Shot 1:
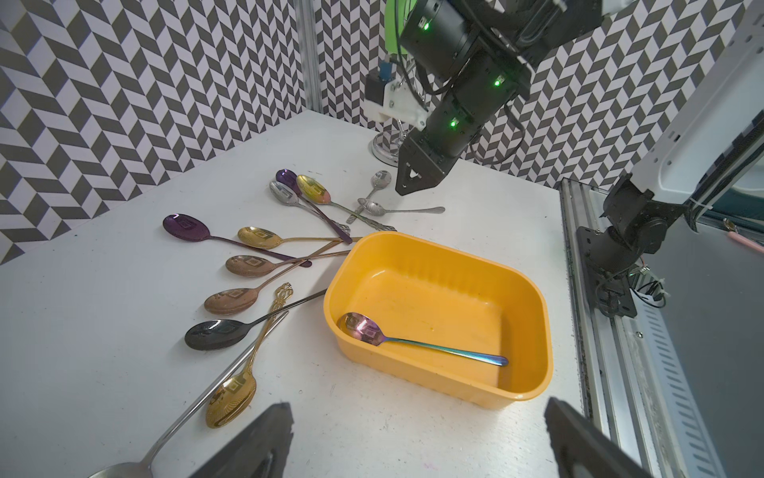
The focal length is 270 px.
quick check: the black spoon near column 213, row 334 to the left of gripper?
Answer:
Yes
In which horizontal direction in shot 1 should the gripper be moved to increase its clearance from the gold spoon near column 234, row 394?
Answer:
right
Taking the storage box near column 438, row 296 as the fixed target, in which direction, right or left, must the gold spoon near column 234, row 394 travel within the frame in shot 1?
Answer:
right
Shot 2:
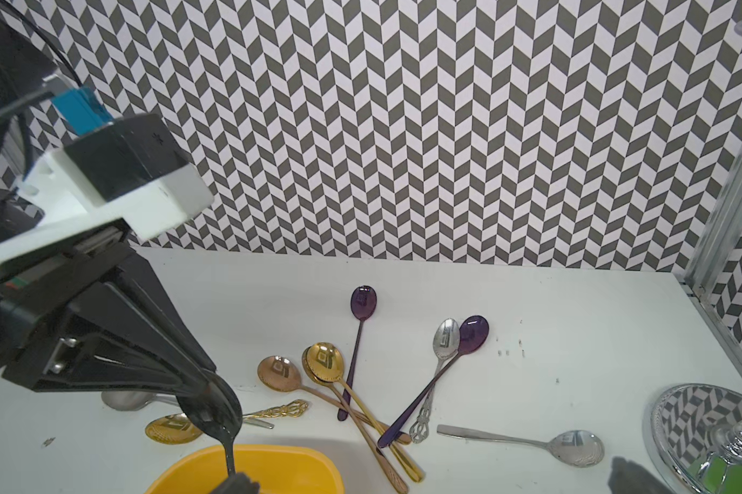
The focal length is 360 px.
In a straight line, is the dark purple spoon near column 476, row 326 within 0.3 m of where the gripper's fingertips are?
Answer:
No
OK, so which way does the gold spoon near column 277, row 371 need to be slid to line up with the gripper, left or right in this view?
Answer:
right
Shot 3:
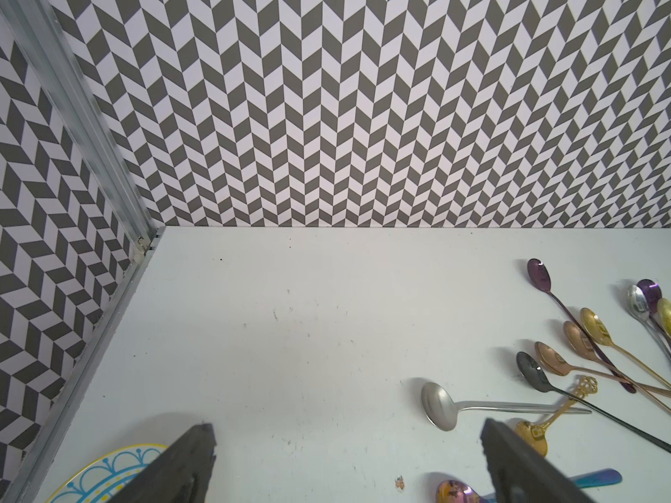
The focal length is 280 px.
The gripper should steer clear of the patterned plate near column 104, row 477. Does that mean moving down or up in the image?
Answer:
up
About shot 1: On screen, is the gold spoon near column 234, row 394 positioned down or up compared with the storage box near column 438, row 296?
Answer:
down
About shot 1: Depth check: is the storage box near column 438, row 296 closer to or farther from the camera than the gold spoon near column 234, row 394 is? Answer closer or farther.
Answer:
farther
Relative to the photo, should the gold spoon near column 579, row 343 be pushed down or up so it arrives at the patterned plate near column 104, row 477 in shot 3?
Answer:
down
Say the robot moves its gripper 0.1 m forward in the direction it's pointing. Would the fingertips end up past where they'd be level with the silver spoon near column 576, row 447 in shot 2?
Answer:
No
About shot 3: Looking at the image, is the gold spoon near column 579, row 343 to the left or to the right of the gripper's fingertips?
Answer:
right
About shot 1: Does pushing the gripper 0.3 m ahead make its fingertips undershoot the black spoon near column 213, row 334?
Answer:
No
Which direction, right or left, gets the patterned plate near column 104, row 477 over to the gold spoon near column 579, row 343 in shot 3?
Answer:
right
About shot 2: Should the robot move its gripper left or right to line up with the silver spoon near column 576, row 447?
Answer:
right
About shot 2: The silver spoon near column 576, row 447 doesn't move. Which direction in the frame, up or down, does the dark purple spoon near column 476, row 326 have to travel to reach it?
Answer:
down
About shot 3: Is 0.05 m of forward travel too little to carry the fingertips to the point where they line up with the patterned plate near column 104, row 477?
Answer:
Yes
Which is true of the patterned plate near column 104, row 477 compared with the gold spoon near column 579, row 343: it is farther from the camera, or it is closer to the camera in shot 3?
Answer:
closer
